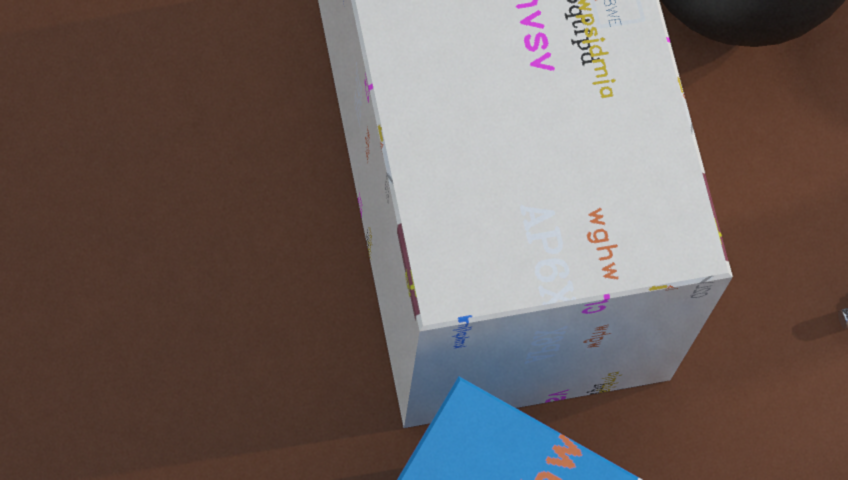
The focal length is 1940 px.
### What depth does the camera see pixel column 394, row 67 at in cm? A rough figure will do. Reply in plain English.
Roughly 41 cm from the viewpoint.

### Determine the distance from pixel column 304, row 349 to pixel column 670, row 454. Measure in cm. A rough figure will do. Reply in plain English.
approx 9 cm

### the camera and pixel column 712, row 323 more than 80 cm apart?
No.

